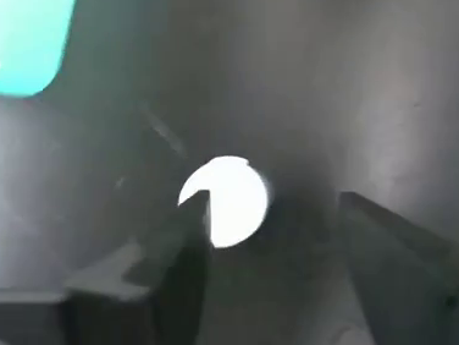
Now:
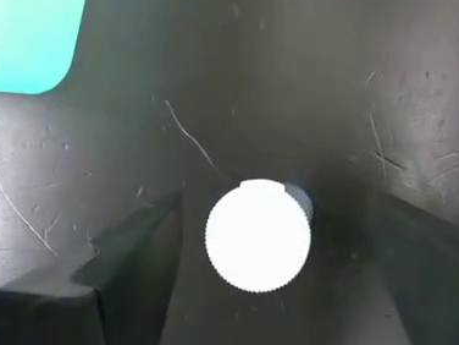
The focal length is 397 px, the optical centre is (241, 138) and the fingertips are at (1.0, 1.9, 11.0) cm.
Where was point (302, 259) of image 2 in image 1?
[256, 226]
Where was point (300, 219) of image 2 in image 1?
[260, 192]
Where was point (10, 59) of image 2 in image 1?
[6, 63]
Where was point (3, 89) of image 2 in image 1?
out of view
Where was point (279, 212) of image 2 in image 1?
[242, 186]
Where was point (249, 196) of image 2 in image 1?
[219, 170]
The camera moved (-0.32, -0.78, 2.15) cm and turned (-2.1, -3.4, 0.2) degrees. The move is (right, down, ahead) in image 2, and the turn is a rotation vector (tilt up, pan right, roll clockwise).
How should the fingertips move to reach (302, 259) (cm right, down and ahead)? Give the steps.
In image 1: (256, 226)
Lens distortion: small
Without the rotation = (256, 226) rotated by (2.1, 3.4, -0.2) degrees = (280, 211)
Disparity in y = 211 − 259 = -48 px
Pixels from centre = 211 − 138 = 73 px
Depth = (focal length × move down − pixels from centre × move ahead) ÷ disparity = (397 × (-0.78) − 73 × 2.15) ÷ (-48) = (-309.66 − 156.95) ÷ (-48) = -466.61 ÷ (-48) = 9.7 cm
Right of the camera = (x − centre x) × depth ÷ focal length = (302 − 241) × 9.7 ÷ 397 = 1.5 cm
Down from the camera = (y − centre y) × depth ÷ focal length = (259 − 138) × 9.7 ÷ 397 = 3.0 cm
From the fingertips = (right, down, depth) − fingertips = (1.5, 3.0, 9.7) − (1.0, 1.9, 11.0) = (0.5, 1.1, -1.3) cm
Between the fingers? yes
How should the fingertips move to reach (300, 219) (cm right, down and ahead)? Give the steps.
In image 1: (260, 192)
Lens distortion: small
Without the rotation = (260, 192) rotated by (2.1, 3.4, -0.2) degrees = (284, 177)
Disparity in y = 177 − 219 = -42 px
Pixels from centre = 177 − 138 = 39 px
Depth = (focal length × move down − pixels from centre × move ahead) ÷ disparity = (397 × (-0.78) − 39 × 2.15) ÷ (-42) = (-309.66 − 83.85) ÷ (-42) = -393.51 ÷ (-42) = 9.4 cm
Right of the camera = (x − centre x) × depth ÷ focal length = (300 − 241) × 9.4 ÷ 397 = 1.4 cm
Down from the camera = (y − centre y) × depth ÷ focal length = (219 − 138) × 9.4 ÷ 397 = 1.9 cm
From the fingertips = (right, down, depth) − fingertips = (1.4, 1.9, 9.4) − (1.0, 1.9, 11.0) = (0.4, 0.0, -1.6) cm
Between the fingers? yes
